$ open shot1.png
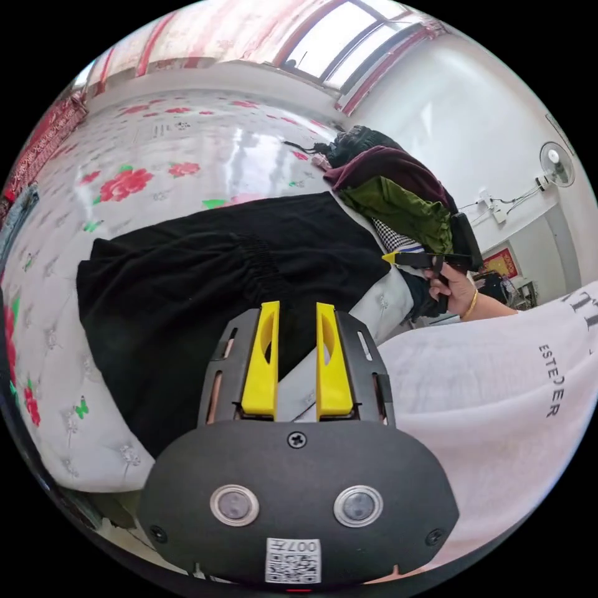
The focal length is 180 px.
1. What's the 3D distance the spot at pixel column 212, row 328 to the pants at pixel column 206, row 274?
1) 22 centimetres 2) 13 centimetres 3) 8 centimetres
3
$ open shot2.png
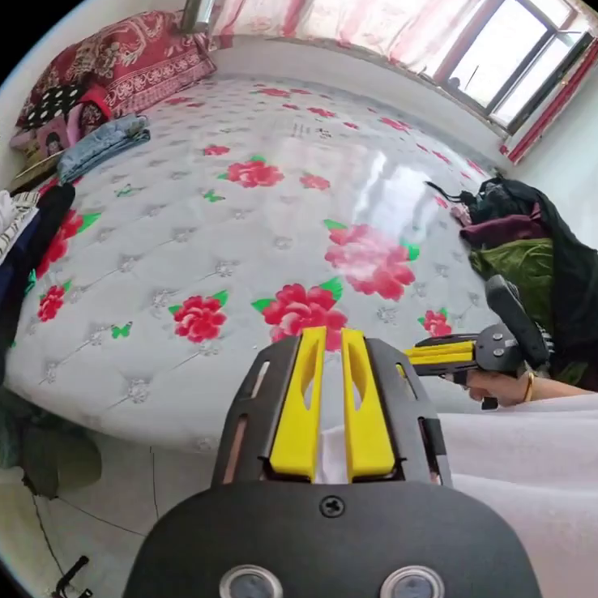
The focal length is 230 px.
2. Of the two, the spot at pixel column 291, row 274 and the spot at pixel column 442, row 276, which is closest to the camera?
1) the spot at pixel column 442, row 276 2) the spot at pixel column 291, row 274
2
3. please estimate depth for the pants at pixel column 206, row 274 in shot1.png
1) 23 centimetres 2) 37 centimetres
1
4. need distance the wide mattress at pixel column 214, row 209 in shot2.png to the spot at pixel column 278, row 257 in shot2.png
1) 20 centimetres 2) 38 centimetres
1
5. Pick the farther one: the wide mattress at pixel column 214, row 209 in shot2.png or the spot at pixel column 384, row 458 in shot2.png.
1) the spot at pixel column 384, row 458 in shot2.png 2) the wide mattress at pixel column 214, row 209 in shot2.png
2
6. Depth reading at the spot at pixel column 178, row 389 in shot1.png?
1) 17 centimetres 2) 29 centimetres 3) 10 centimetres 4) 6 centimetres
1
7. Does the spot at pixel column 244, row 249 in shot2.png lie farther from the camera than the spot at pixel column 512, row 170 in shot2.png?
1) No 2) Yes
1
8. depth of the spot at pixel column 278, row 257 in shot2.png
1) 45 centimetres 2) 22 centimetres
1
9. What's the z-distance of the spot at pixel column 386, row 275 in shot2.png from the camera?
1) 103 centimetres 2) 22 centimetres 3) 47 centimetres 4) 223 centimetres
3
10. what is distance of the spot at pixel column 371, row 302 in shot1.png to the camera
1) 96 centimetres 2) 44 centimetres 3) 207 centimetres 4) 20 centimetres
2
